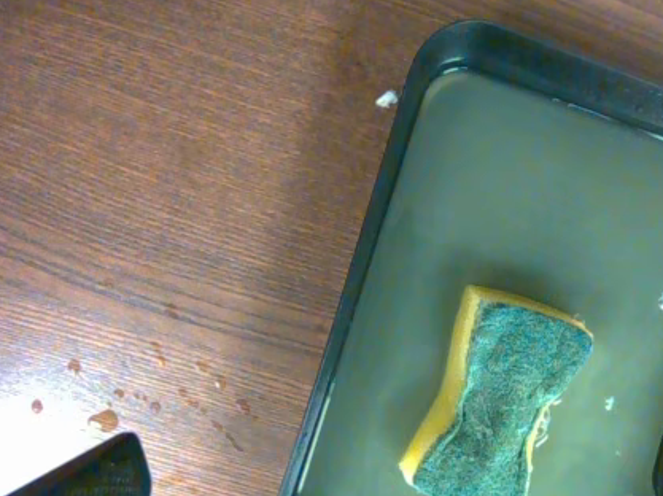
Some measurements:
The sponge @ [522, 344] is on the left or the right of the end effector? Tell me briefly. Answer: Going by the photo, right.
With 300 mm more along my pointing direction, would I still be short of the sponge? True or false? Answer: False.
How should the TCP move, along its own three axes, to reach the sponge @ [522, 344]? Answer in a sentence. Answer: It's 49 mm to the right, 49 mm down and 111 mm forward in the gripper's frame.
